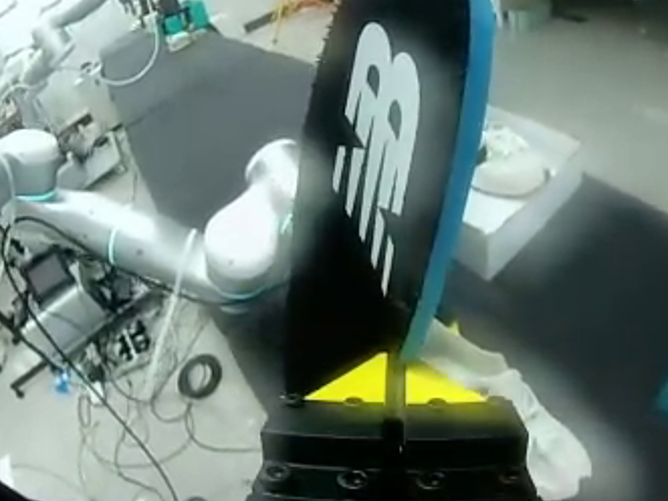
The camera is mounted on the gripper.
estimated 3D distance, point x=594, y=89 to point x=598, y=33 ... 3.4 ft
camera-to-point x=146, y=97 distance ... 5.7 ft
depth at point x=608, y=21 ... 9.2 ft
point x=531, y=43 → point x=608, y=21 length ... 3.1 ft
